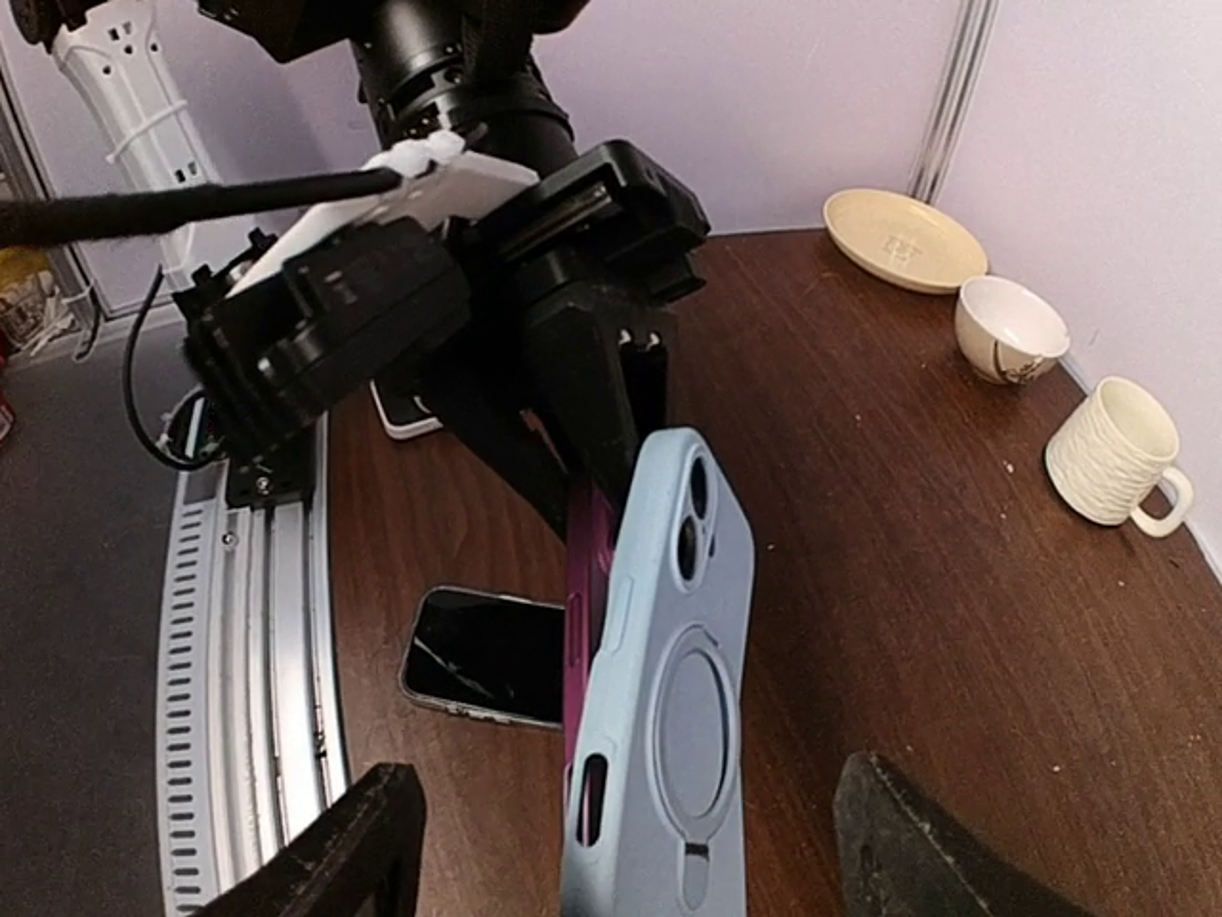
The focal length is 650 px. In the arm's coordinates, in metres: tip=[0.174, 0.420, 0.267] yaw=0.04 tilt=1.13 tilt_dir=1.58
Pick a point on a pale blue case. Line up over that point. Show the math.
Pale blue case: at (659, 717)
Where the gripper would land: (624, 824)
Error right in the image ≈ 0.008 m
Error up in the image ≈ 0.025 m
Image right, in the arm's axes = (cos(yaw), sin(yaw)) = (cos(0.04), sin(0.04)) = (0.999, 0.040)
Image up, in the arm's axes = (-sin(yaw), cos(yaw)) = (-0.040, 0.999)
Move = error right × image right + error up × image up = 0.008 × (0.999, 0.040) + 0.025 × (-0.040, 0.999) = (0.007, 0.025) m
Target = tip + move = (0.174, 0.420) + (0.007, 0.025) = (0.181, 0.445) m
Distance to move = √(0.007² + 0.025²) = 0.026 m
Lined up before moving (within 0.02 m)? 0.026 ≥ 0.02, so no
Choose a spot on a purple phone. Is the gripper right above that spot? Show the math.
Purple phone: at (592, 516)
Where the gripper would land: (624, 824)
Error right in the image ≈ -0.007 m
Error up in the image ≈ 0.076 m
Image right, in the arm's axes = (cos(yaw), sin(yaw)) = (cos(0.04), sin(0.04)) = (0.999, 0.040)
Image up, in the arm's axes = (-sin(yaw), cos(yaw)) = (-0.040, 0.999)
Move = error right × image right + error up × image up = -0.007 × (0.999, 0.040) + 0.076 × (-0.040, 0.999) = (-0.010, 0.076) m
Target = tip + move = (0.174, 0.420) + (-0.010, 0.076) = (0.164, 0.496) m
Distance to move = √((-0.010)² + 0.076²) = 0.077 m
Lined up (within 0.02 m)? 0.077 ≥ 0.02, so no
